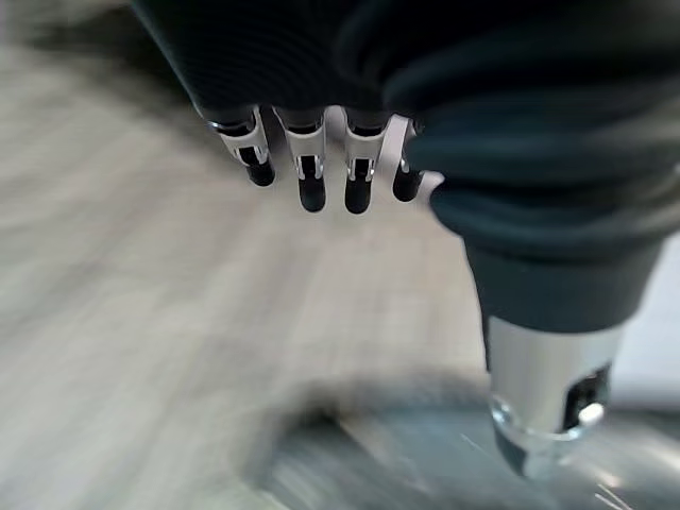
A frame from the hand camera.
### Depth to point (203,490), please. [centimeters]
Approximately 46.0 cm

### What's the camera's distance to point (440,169)? [centimeters]
Approximately 6.4 cm

### How far away does point (355,72) sit from the point where this was shot? [centimeters]
Approximately 6.3 cm

### So how far is point (228,489) from point (333,75)? [centimeters]
Approximately 55.9 cm

